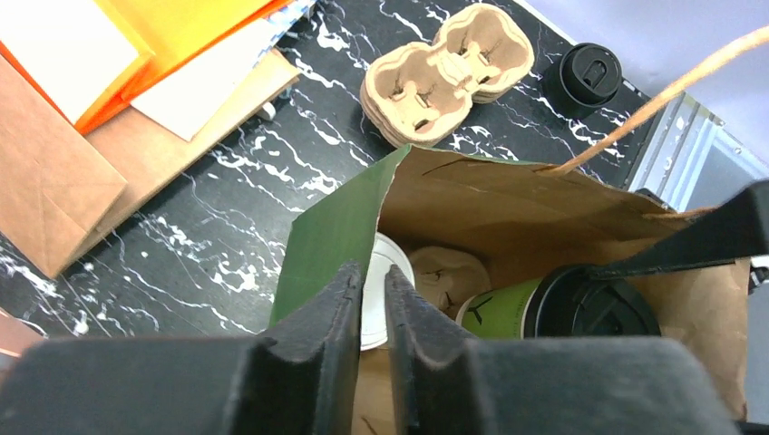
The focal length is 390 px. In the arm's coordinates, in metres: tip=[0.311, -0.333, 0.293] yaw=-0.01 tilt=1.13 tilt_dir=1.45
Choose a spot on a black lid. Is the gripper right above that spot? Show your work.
Black lid: at (588, 307)
Spot straight below the gripper: (311, 298)
Offset right in the picture ≈ 0.126 m
Offset up in the picture ≈ -0.014 m
Picture right, in the arm's axes = (cos(yaw), sin(yaw)) = (cos(-0.01), sin(-0.01)) = (1.000, -0.010)
Picture up, in the arm's axes = (-sin(yaw), cos(yaw)) = (0.010, 1.000)
Move = offset right * picture right + offset up * picture up = 0.126 * (1.000, -0.010) + (-0.014) * (0.010, 1.000) = (0.126, -0.015) m
Target = tip + move = (0.311, -0.333) + (0.126, -0.015) = (0.437, -0.348) m
Distance to move = sqrt(0.126^2 + (-0.015)^2) = 0.127 m
Lined up (within 0.02 m)? 0.127 >= 0.02, so no
